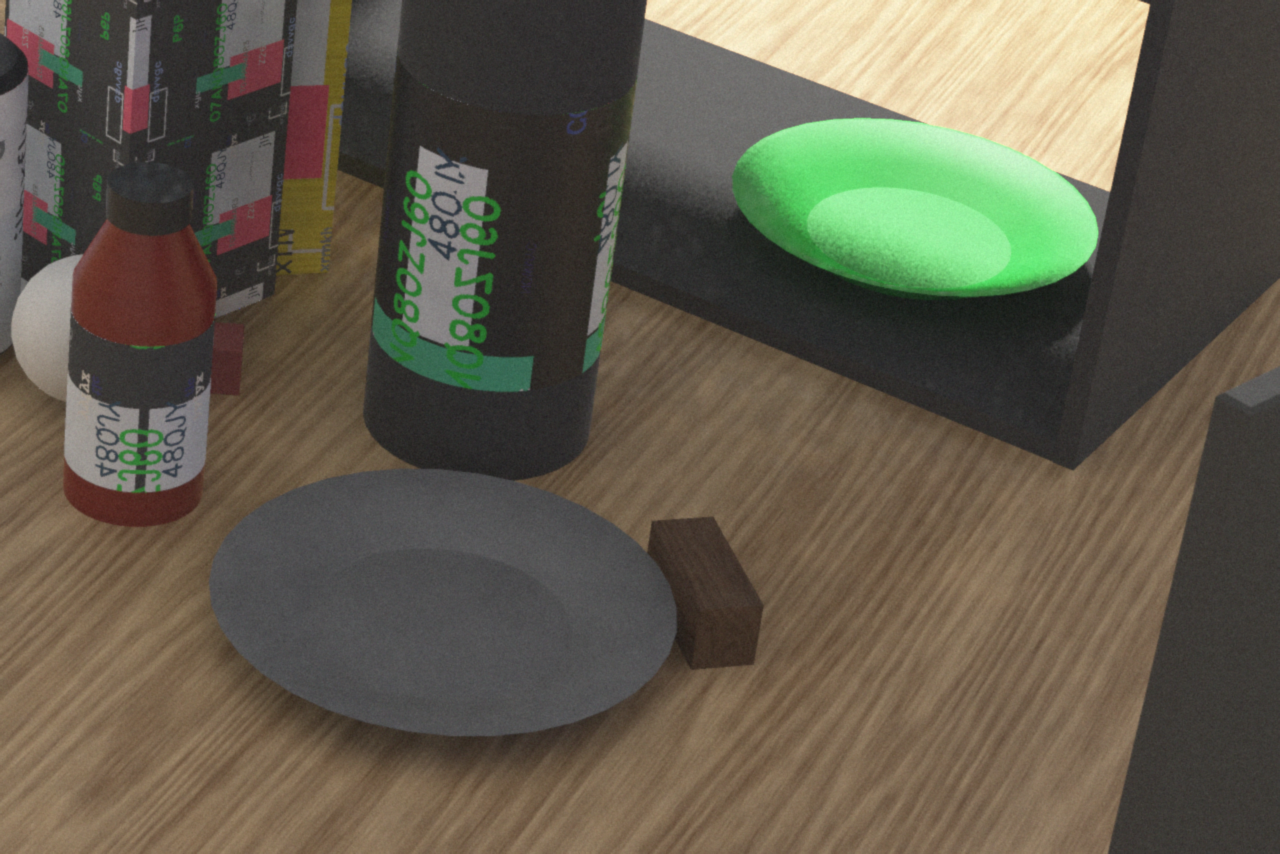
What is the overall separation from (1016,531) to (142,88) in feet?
1.211

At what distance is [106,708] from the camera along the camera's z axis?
1224 mm

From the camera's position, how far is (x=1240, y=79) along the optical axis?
1.432m

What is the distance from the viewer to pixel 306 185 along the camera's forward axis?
1.467 metres

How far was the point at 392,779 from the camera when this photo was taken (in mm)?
1210

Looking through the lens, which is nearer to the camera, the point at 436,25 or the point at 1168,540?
the point at 436,25

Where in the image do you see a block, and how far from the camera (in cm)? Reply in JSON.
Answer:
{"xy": [707, 593], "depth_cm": 128.0}

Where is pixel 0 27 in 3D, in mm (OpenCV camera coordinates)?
(-289, -180, 1648)

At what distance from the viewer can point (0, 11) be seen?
1662mm

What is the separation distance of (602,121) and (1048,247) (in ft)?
0.991

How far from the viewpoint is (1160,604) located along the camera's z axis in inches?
53.41

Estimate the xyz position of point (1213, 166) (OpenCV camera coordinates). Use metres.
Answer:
(0.227, -0.103, 1.444)

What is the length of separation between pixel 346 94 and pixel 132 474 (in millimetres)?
351

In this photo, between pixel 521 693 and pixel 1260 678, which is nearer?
pixel 1260 678

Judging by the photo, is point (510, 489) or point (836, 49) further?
point (836, 49)

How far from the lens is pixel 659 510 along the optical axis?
1370mm

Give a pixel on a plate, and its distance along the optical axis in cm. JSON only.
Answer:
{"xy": [914, 208], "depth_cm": 157.7}

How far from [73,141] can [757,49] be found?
43.6 centimetres

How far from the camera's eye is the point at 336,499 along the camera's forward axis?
1325 millimetres
